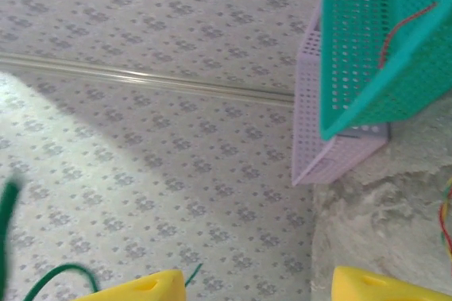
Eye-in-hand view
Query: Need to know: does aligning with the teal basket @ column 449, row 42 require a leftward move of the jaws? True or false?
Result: False.
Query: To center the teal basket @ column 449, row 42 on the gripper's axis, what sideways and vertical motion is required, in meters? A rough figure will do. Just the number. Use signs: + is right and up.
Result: 0.14, 0.06
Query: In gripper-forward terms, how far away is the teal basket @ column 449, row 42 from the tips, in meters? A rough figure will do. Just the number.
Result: 0.17
